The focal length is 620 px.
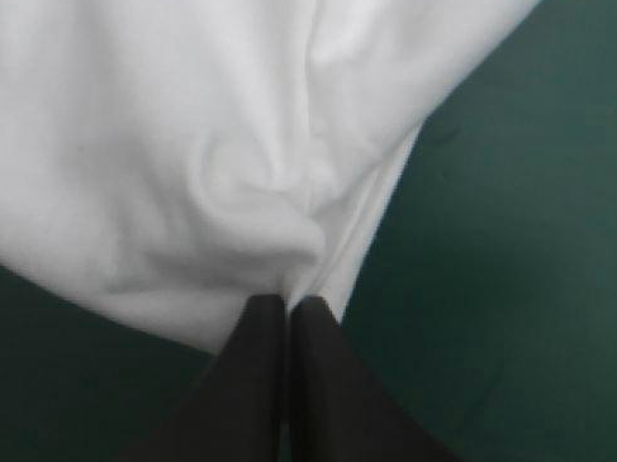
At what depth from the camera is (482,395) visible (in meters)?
0.172

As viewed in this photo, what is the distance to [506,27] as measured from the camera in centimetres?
14.7

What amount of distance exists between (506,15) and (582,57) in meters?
0.026

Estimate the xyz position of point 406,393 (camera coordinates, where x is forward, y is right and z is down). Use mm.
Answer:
(174, 26, 43)

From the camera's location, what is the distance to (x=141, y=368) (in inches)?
7.04

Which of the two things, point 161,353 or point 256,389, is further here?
point 161,353

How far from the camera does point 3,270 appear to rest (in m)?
0.177

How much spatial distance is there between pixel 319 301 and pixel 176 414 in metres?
0.043

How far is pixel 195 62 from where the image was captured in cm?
15.0

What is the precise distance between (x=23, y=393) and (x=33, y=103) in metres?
0.084

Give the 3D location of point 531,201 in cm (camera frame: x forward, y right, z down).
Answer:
(16.3, 5.7, -0.8)

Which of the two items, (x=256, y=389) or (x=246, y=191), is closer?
(x=256, y=389)

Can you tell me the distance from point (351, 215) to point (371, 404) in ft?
0.231

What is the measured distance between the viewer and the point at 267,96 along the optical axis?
0.490 feet

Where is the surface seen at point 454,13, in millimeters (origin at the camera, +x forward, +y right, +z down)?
(143, 34, -50)

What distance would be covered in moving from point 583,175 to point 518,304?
0.120 feet

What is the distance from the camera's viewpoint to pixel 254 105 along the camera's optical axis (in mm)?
150

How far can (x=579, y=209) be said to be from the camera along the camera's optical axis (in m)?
0.162

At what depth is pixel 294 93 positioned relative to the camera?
0.487ft

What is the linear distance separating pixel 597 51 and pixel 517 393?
89 millimetres
